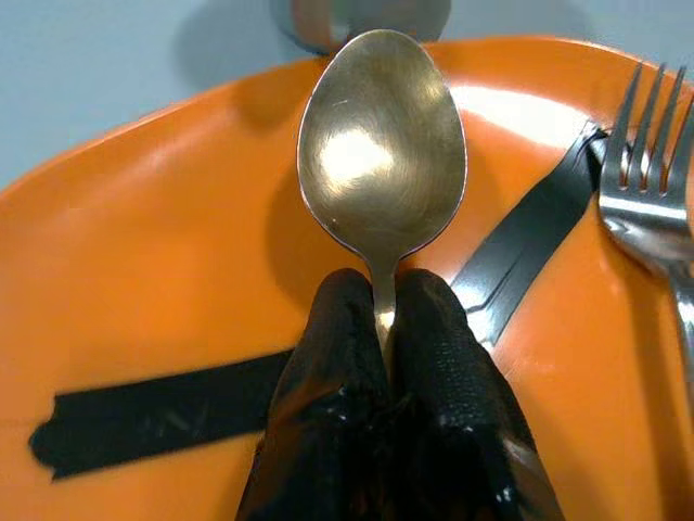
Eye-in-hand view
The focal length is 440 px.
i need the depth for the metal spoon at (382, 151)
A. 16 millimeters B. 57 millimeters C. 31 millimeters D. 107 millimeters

D

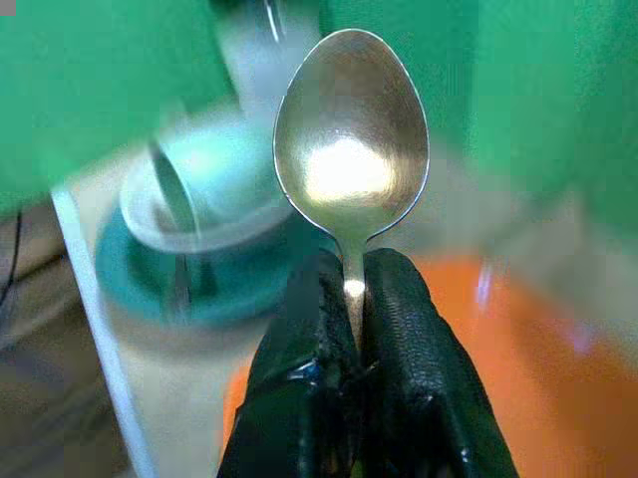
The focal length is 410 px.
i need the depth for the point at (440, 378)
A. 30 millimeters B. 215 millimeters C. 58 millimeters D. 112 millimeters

C

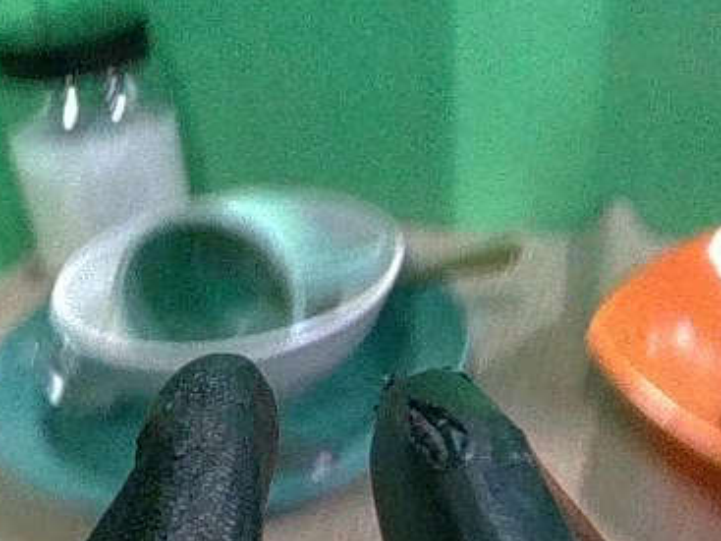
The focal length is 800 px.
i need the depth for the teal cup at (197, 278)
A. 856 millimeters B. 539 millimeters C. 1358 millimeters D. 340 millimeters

D

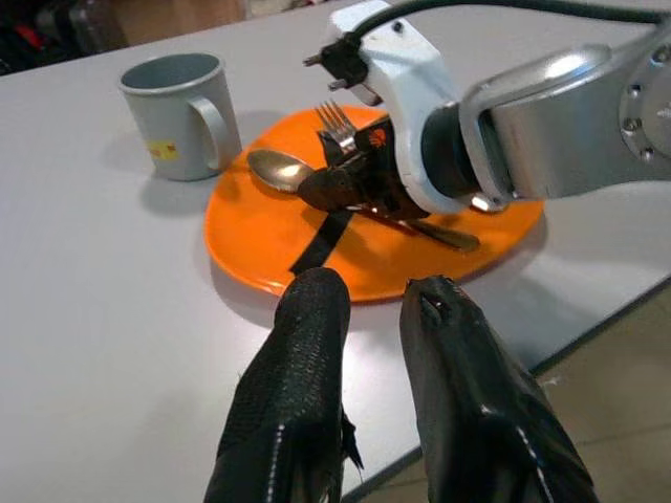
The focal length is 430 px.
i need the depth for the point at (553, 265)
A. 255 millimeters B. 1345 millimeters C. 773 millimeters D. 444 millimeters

A

